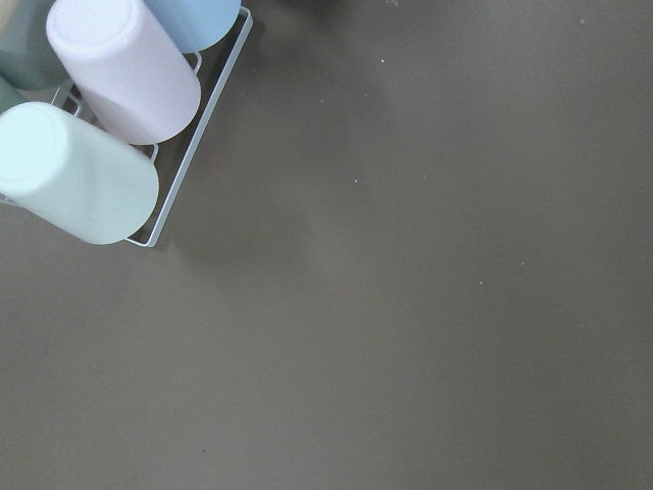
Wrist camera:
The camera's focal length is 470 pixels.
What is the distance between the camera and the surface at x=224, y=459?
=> 40.0 cm or so.
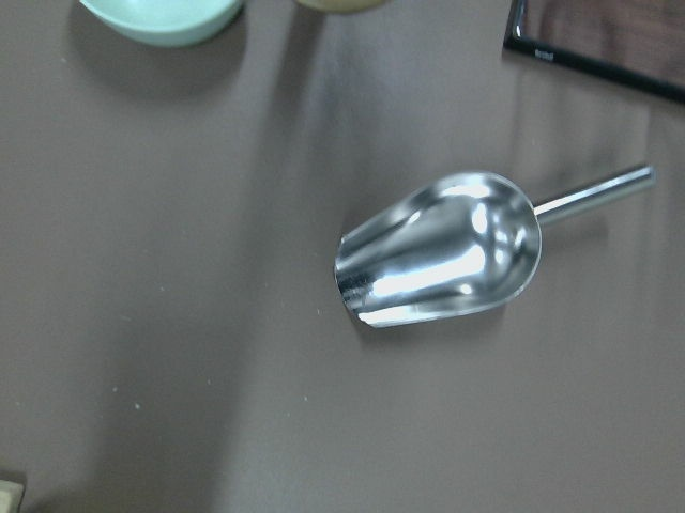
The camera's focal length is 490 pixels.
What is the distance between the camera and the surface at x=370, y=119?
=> 39.9 cm or so.
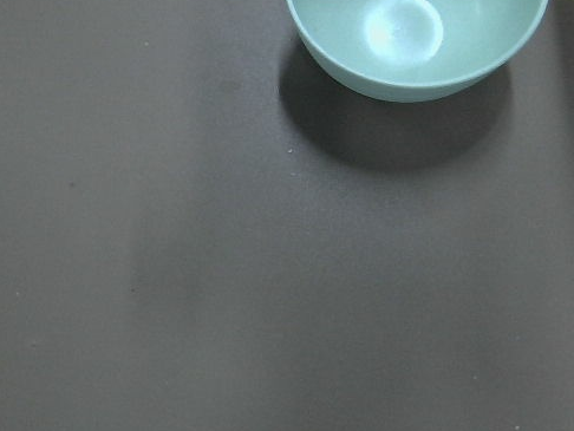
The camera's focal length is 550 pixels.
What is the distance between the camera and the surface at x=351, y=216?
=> 31.2 cm or so.
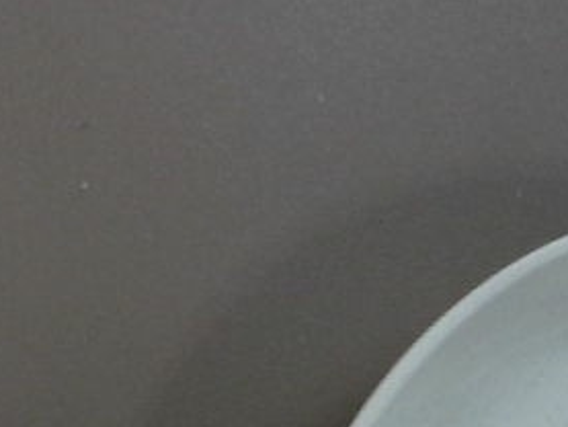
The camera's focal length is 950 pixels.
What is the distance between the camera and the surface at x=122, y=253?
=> 17.6 cm or so.
